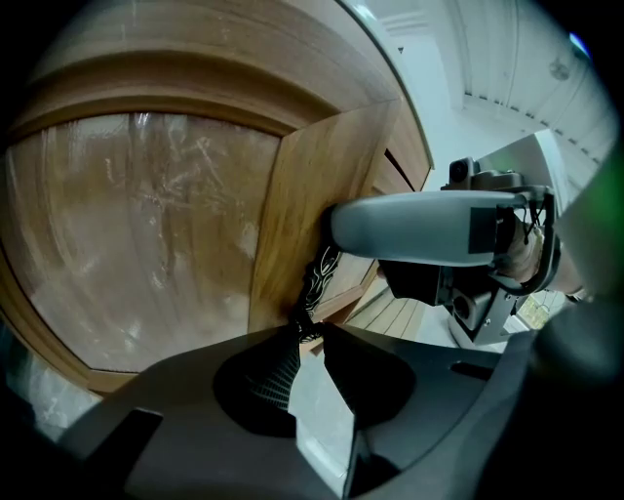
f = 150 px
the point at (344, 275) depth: 0.24m
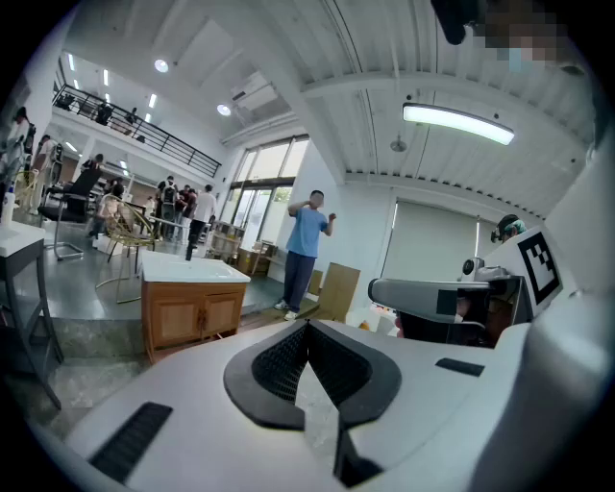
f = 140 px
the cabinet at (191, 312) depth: 0.60m
